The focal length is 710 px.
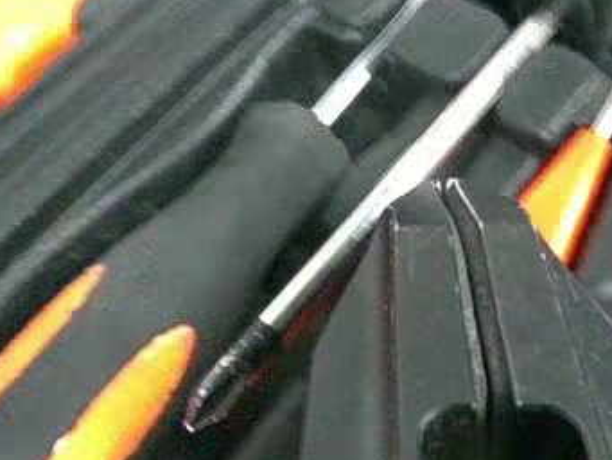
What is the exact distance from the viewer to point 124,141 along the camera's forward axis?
0.108m

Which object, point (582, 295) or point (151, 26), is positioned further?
point (151, 26)

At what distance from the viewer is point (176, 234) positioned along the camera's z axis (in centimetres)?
10.0

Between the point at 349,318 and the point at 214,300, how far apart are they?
1.39 inches

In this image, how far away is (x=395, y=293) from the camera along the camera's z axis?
6.6cm

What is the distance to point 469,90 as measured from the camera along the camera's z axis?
0.113 m

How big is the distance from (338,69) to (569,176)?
4.7cm

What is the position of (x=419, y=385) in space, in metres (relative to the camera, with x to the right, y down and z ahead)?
(0.009, 0.013, 0.058)

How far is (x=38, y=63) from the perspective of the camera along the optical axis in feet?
0.398

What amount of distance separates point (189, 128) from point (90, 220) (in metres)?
0.020

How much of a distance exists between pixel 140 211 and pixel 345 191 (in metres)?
0.031

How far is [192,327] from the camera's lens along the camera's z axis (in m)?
0.097

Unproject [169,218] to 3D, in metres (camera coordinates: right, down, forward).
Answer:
(-0.019, -0.002, 0.103)

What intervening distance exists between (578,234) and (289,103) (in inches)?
1.93

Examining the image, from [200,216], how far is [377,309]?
1.63 inches

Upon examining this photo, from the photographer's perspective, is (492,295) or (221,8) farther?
(221,8)

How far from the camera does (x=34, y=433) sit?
89mm

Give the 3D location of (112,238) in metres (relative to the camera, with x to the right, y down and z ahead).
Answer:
(-0.028, 0.001, 0.108)

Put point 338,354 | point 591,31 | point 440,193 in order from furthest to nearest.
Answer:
point 591,31 → point 440,193 → point 338,354

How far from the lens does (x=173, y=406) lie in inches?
3.80

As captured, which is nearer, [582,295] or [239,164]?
[582,295]

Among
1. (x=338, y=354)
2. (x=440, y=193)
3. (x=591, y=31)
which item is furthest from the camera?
(x=591, y=31)

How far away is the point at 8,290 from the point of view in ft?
0.332
